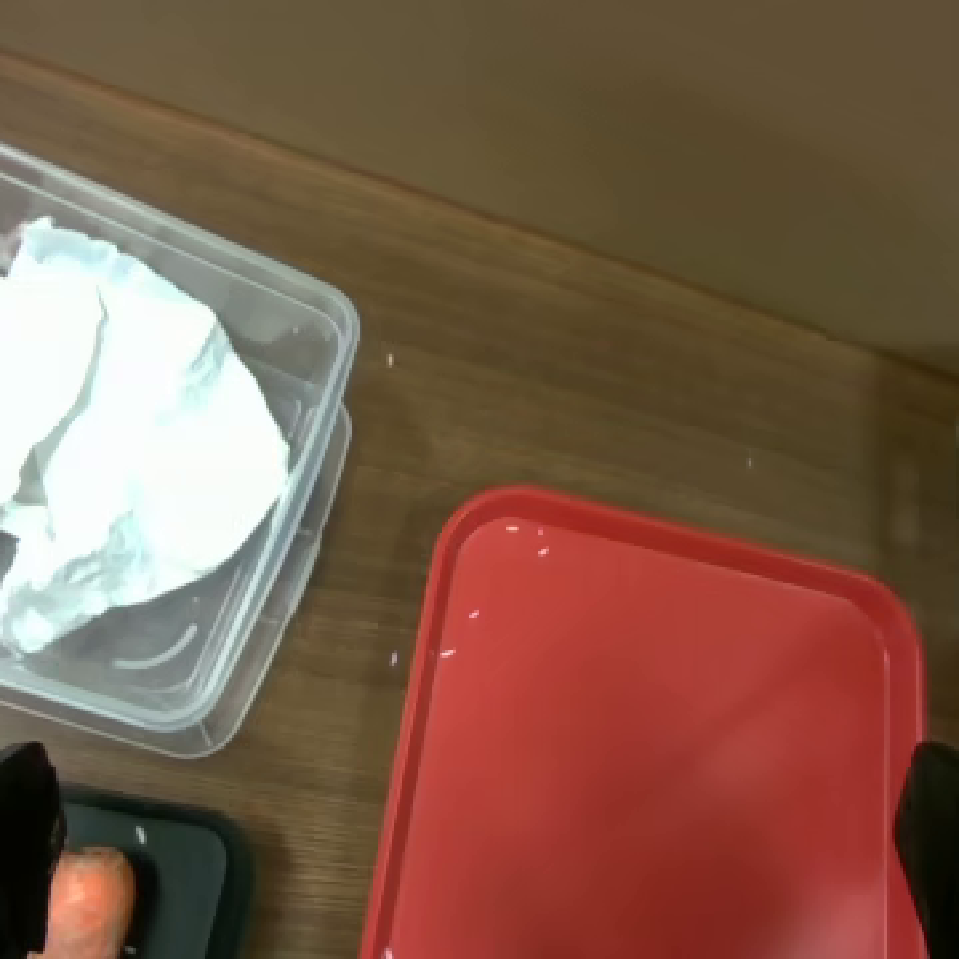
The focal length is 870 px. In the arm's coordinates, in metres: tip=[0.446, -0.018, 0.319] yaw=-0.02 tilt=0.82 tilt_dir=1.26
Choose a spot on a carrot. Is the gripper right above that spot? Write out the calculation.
Carrot: pixel (91, 904)
Where the gripper would land: (269, 771)
Gap right in the image ≈ -0.065 m
Gap up in the image ≈ -0.049 m
Image right, in the arm's axes = (cos(yaw), sin(yaw)) = (cos(-0.02), sin(-0.02)) = (1.000, -0.020)
Image up, in the arm's axes = (-sin(yaw), cos(yaw)) = (0.020, 1.000)
Move = gap right × image right + gap up × image up = -0.065 × (1.000, -0.020) + (-0.049) × (0.020, 1.000) = (-0.066, -0.048) m
Target = tip + move = (0.446, -0.018) + (-0.066, -0.048) = (0.380, -0.066) m
Distance to move = √((-0.066)² + (-0.048)²) = 0.082 m
Lined up (within 0.02 m)? 0.082 ≥ 0.02, so no
